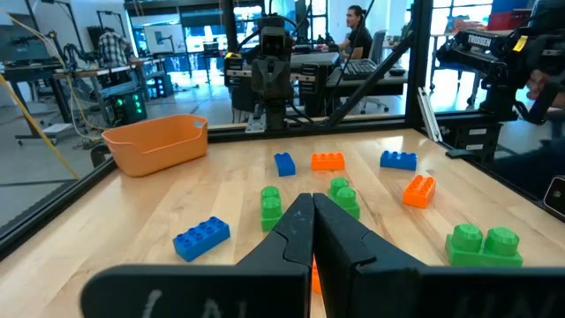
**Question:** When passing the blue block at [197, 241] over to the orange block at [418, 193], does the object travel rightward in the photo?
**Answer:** Yes

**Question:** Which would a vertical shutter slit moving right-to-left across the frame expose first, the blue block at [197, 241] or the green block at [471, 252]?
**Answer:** The green block

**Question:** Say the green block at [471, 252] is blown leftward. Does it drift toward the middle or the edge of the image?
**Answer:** The middle

